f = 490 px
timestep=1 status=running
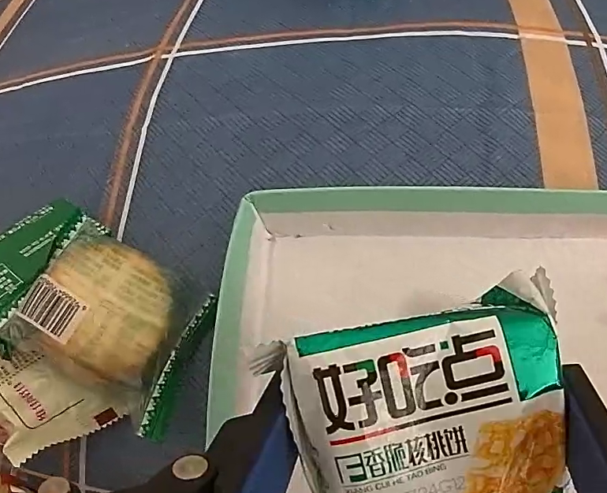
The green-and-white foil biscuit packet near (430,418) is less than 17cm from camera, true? yes
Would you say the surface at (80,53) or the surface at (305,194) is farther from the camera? the surface at (80,53)
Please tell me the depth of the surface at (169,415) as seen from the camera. 16.0cm
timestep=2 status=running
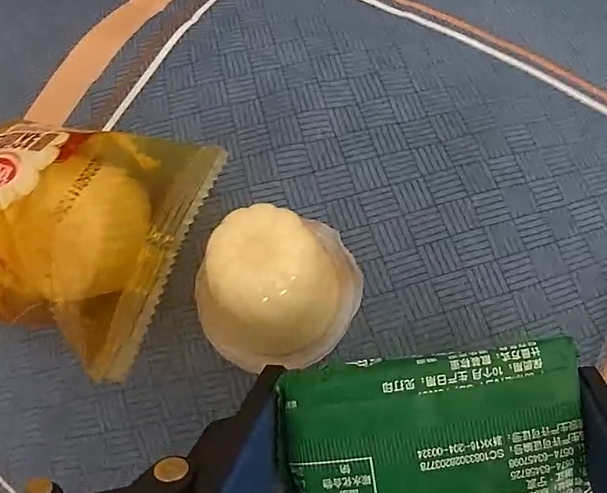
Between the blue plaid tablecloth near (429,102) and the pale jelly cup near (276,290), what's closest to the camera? the pale jelly cup
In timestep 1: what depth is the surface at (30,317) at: 15.2cm
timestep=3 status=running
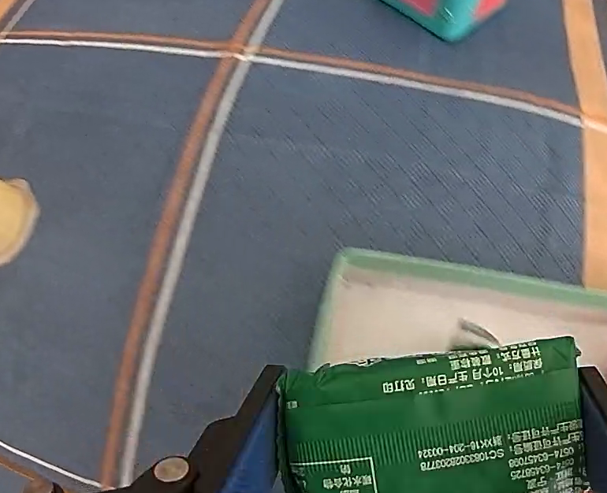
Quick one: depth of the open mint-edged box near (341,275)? 19.0cm
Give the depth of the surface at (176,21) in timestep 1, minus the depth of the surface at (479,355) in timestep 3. 17.9cm
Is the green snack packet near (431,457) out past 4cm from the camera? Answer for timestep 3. yes
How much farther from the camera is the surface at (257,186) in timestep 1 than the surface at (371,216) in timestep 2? 6.3cm
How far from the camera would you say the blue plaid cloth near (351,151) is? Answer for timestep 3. 23.1cm
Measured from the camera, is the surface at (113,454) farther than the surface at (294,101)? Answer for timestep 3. no
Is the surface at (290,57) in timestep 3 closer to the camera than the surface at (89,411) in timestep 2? no
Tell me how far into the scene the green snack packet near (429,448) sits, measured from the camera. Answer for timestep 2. 9.4cm
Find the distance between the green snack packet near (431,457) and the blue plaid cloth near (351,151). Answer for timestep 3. 16.5cm
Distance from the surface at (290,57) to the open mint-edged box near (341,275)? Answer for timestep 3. 13.5cm
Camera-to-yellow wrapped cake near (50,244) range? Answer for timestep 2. 11.0cm
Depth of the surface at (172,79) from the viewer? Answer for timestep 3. 25.2cm
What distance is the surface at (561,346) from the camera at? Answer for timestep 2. 9.6cm
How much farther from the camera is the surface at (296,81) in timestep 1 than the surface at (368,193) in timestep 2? 8.3cm
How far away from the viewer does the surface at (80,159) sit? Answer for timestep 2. 11.5cm
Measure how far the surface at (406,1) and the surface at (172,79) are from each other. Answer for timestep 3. 14.4cm
